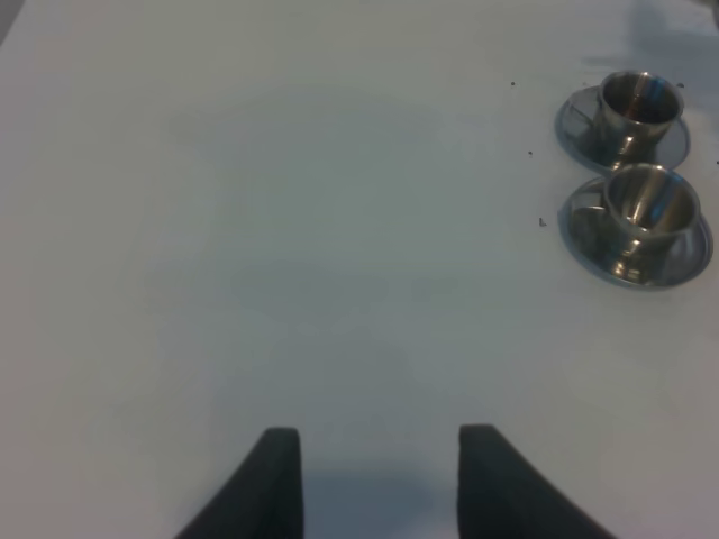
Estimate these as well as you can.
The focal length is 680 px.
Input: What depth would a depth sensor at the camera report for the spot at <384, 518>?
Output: 12.7 in
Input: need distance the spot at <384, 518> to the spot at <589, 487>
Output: 4.0 in
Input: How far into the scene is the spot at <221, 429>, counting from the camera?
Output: 13.5 in
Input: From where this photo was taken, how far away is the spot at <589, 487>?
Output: 13.2 in
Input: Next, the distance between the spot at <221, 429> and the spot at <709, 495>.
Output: 9.5 in
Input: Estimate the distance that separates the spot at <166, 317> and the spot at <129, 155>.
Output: 4.9 in
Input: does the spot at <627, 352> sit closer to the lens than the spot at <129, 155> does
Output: yes
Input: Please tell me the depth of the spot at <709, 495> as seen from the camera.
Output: 13.2 in
